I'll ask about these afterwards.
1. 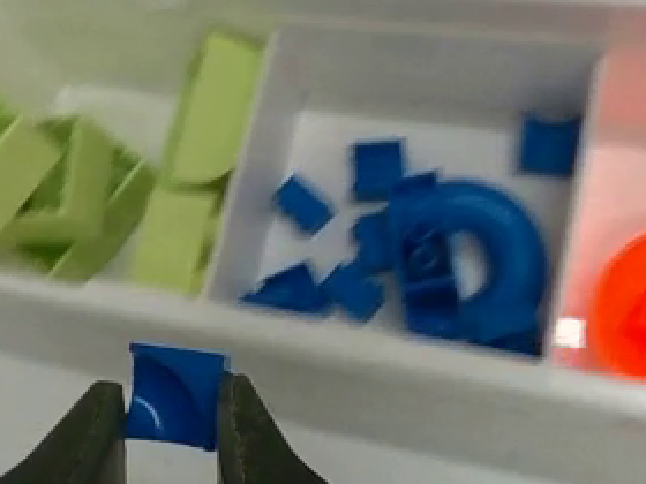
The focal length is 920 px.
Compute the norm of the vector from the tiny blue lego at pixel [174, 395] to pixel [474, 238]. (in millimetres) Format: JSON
{"answer_mm": 134}
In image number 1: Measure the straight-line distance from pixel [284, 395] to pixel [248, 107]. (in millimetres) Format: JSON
{"answer_mm": 84}
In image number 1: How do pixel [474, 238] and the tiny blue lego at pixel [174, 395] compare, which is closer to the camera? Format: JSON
{"answer": "tiny blue lego at pixel [174, 395]"}
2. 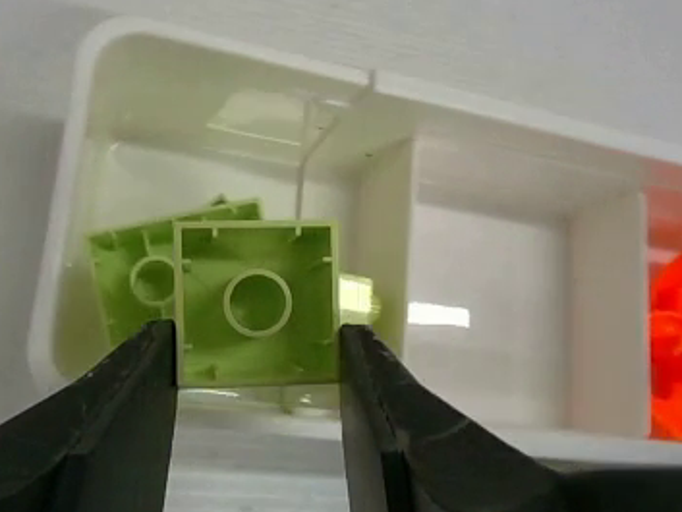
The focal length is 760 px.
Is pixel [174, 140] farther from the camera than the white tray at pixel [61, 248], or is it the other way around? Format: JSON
{"answer": "pixel [174, 140]"}
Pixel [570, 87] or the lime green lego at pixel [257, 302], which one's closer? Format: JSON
{"answer": "lime green lego at pixel [257, 302]"}
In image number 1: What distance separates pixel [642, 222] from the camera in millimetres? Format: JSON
{"answer_mm": 258}
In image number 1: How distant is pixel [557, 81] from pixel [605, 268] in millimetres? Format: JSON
{"answer_mm": 52}
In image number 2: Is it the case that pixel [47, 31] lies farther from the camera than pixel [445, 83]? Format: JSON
{"answer": false}
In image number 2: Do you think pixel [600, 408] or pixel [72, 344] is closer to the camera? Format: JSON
{"answer": "pixel [72, 344]"}
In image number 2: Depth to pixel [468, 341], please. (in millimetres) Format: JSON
{"answer_mm": 268}
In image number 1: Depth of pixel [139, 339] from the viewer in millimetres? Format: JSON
{"answer_mm": 281}
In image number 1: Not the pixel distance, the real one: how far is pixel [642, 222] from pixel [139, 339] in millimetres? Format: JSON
{"answer_mm": 149}
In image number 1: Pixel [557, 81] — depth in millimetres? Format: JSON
{"answer_mm": 251}
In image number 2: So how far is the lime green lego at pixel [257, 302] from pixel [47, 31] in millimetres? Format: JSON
{"answer_mm": 145}
